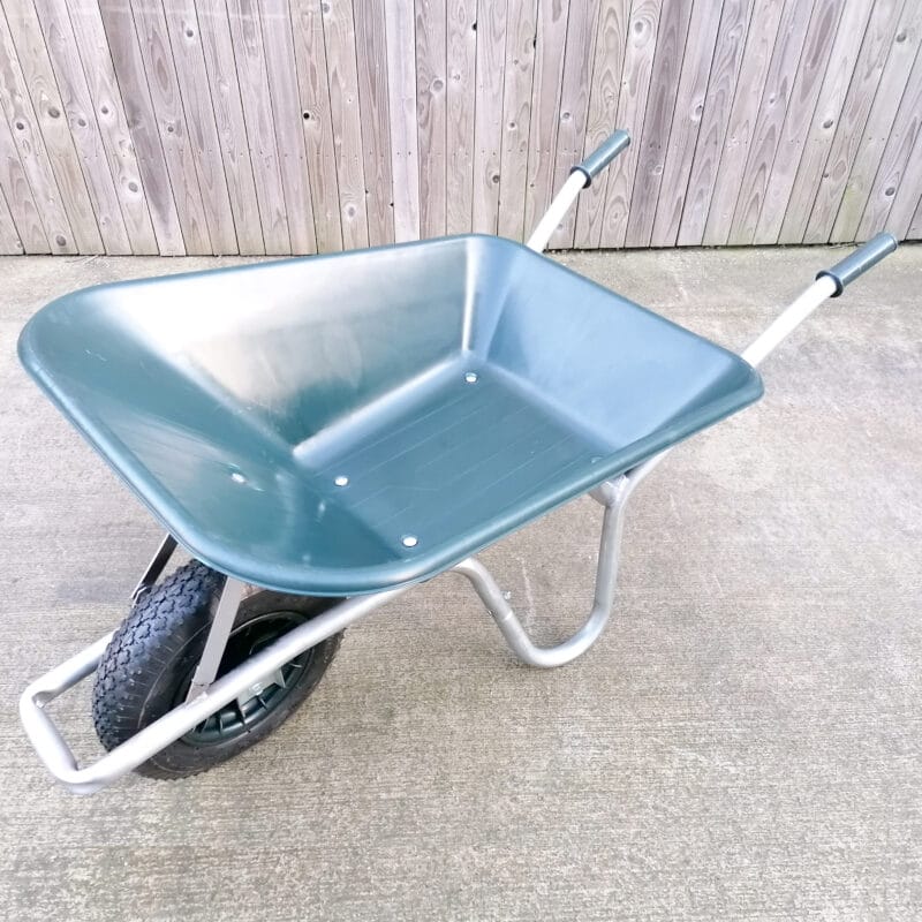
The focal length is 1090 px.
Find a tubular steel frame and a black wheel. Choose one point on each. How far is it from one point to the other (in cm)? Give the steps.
Tubular steel frame: pixel (359, 609), depth ≈ 127.5 cm
Black wheel: pixel (176, 656), depth ≈ 129.3 cm
Difference across the image ≈ 22.5 cm
Depth difference = 129.3 - 127.5 = 1.8 cm
Distance = √(difference across the image² + depth difference²) = √(22.5² + 1.8²) = 22.6 cm
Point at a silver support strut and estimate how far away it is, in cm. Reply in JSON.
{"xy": [602, 589], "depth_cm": 158.0}
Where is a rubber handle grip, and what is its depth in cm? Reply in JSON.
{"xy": [859, 262], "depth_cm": 144.1}
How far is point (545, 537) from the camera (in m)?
1.887
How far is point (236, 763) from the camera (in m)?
1.505
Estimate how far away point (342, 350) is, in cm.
154.0
